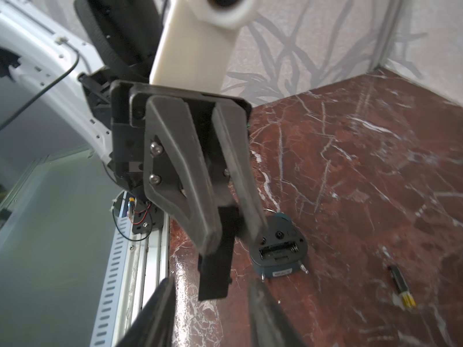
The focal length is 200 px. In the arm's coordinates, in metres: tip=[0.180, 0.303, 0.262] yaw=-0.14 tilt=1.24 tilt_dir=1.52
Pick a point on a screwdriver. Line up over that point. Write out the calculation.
Screwdriver: pixel (408, 301)
Spot straight below the gripper: (219, 297)
Error right in the image ≈ 0.207 m
Error up in the image ≈ 0.037 m, ignoring height (the point only appears below the landing spot because of the viewpoint)
Image right, in the arm's axes = (cos(yaw), sin(yaw)) = (cos(-0.14), sin(-0.14)) = (0.990, -0.140)
Image up, in the arm's axes = (-sin(yaw), cos(yaw)) = (0.140, 0.990)
Move = error right × image right + error up × image up = 0.207 × (0.990, -0.140) + 0.037 × (0.140, 0.990) = (0.210, 0.008) m
Target = tip + move = (0.180, 0.303) + (0.210, 0.008) = (0.390, 0.311) m
Distance to move = √(0.210² + 0.008²) = 0.210 m
Lined up before the move (within 0.02 m)? 0.210 ≥ 0.02, so no
